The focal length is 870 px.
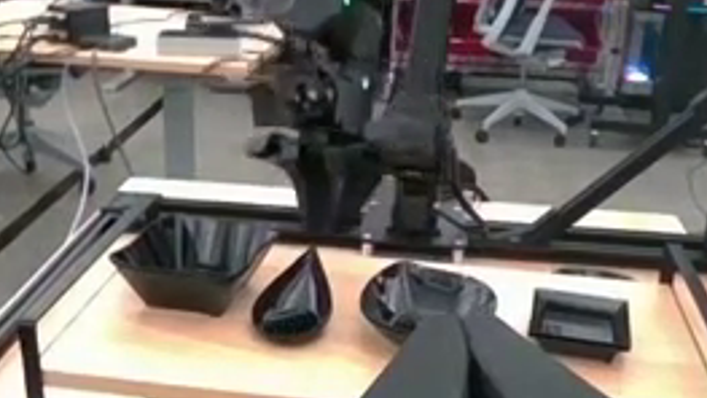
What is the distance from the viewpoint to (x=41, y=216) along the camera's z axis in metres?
3.17

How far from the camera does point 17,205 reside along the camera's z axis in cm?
323.4

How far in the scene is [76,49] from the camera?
218.3 cm

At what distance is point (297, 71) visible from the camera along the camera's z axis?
0.71m

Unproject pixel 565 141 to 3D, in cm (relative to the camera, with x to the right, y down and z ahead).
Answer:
(103.7, -28.1, 421.5)

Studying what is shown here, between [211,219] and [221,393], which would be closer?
[221,393]

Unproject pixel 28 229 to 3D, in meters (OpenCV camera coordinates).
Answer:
(-1.121, 0.107, 3.049)

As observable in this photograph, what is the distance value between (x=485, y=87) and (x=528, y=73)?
0.26m

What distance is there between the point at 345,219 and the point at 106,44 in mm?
1650

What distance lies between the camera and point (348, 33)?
28.11 inches

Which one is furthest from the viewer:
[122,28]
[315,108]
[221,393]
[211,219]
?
[122,28]

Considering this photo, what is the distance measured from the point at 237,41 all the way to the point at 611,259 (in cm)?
149.0

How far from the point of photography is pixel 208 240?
60.9 centimetres

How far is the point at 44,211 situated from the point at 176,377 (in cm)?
288.2

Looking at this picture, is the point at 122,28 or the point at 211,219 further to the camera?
the point at 122,28

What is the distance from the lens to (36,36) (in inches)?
87.44

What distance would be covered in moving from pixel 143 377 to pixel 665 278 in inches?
26.57

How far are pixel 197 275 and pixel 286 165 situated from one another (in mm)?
217

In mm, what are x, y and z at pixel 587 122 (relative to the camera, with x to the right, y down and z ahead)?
(1163, -380, 4290)

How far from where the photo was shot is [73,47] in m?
2.20

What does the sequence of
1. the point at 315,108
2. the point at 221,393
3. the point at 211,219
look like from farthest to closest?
the point at 315,108 → the point at 211,219 → the point at 221,393

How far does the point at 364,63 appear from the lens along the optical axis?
2.420ft

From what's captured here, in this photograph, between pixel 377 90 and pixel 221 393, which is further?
pixel 377 90
